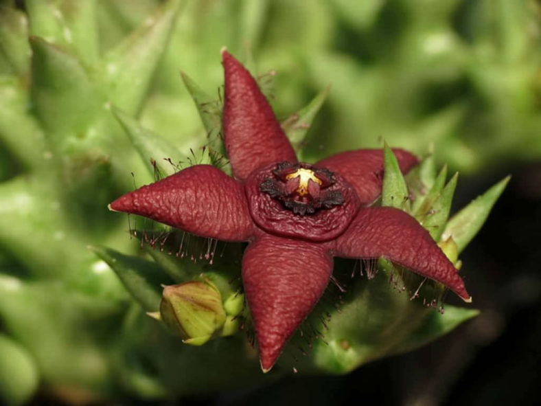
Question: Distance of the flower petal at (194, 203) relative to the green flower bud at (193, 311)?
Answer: 0.013 m

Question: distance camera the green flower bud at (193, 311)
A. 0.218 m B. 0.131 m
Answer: B

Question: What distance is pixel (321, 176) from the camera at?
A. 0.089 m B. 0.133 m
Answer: B

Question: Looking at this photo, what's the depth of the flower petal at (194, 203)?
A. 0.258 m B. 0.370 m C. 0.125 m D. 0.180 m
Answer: C

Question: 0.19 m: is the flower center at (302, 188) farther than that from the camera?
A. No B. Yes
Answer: A

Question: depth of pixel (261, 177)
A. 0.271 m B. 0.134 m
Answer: B

